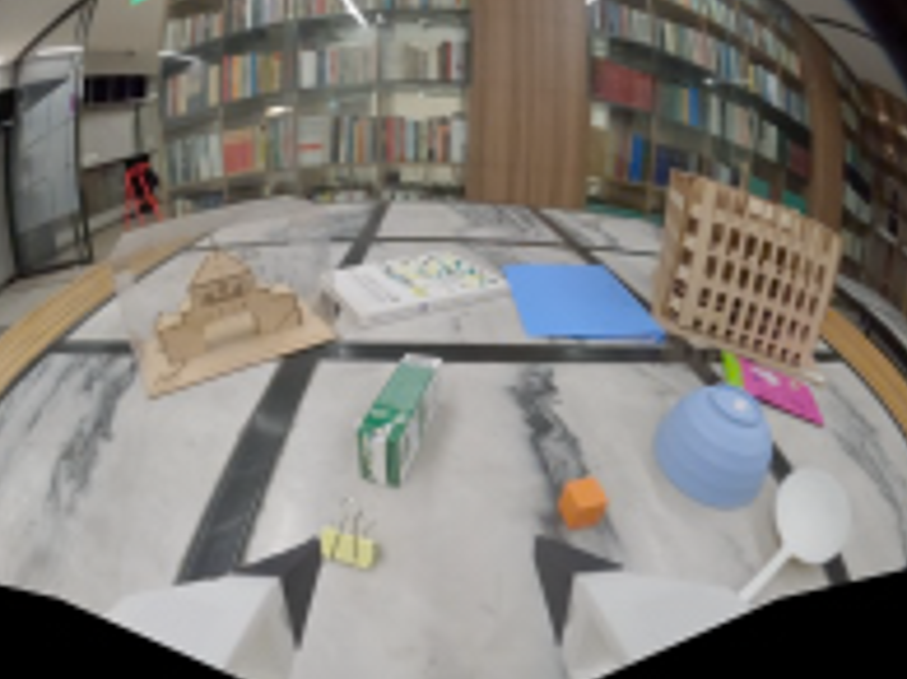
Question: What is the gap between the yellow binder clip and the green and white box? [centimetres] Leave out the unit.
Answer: 3.1

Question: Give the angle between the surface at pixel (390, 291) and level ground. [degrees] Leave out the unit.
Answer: 3

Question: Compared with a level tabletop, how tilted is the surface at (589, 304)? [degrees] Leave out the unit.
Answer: 2

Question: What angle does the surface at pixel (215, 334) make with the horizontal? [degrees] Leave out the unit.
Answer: 90

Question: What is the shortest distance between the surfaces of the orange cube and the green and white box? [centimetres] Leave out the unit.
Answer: 12.7

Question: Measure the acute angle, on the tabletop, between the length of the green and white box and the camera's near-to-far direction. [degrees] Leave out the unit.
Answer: 11

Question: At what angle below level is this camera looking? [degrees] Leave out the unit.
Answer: 29

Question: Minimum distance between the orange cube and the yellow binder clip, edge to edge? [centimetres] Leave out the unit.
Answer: 14.9

